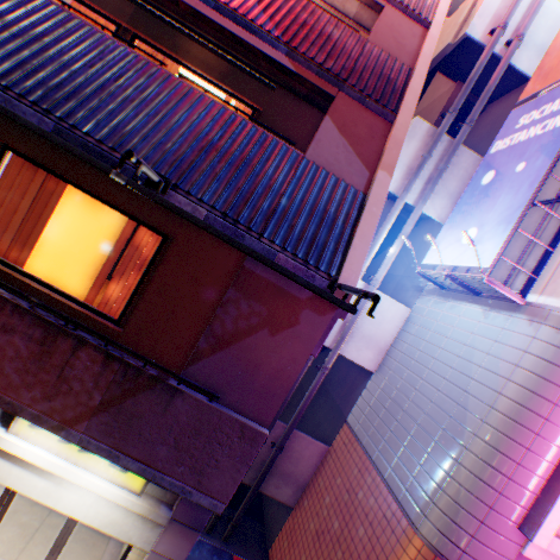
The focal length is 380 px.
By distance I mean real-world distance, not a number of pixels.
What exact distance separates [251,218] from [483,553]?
6411 mm

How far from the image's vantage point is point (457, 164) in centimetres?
1083

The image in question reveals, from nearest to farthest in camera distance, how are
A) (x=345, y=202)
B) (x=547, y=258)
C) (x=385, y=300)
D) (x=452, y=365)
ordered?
(x=345, y=202)
(x=547, y=258)
(x=452, y=365)
(x=385, y=300)

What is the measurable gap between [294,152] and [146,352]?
3736 mm

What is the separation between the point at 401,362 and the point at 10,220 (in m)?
9.01

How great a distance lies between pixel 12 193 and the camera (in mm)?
5744

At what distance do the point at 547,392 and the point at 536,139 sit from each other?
16.6 ft

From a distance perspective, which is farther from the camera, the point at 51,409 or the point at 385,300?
the point at 385,300

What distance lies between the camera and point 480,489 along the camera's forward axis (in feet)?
20.7

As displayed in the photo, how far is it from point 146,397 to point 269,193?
2.99 metres

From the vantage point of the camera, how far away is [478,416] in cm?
680

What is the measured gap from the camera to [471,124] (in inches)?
407

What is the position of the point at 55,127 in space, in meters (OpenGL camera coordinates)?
(-2.61, 1.76, -4.31)

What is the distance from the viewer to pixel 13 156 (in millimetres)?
5715

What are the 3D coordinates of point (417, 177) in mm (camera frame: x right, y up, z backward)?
(3632, 2706, -10309)

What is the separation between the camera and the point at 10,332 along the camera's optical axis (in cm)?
429

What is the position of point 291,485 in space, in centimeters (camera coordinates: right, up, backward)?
(33, -597, -1098)

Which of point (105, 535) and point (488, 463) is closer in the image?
point (488, 463)

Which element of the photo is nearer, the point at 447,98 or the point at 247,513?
the point at 247,513

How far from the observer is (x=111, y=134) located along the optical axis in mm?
4482

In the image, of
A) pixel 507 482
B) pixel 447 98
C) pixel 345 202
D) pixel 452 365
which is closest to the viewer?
pixel 345 202

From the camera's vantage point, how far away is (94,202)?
6151mm

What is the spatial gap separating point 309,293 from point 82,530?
8.12 m
